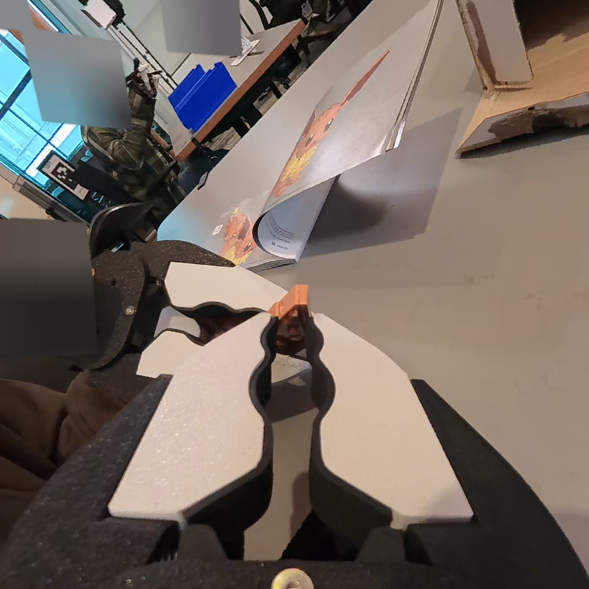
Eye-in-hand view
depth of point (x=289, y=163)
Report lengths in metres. 0.297 m
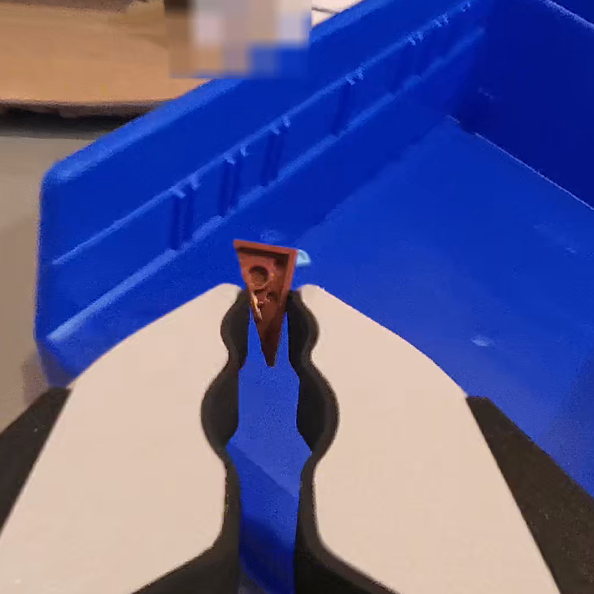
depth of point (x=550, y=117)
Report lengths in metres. 0.340 m
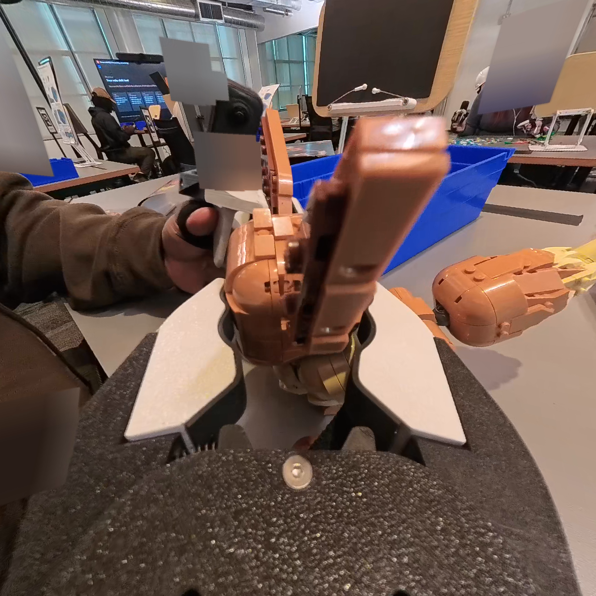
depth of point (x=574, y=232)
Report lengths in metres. 0.361 m
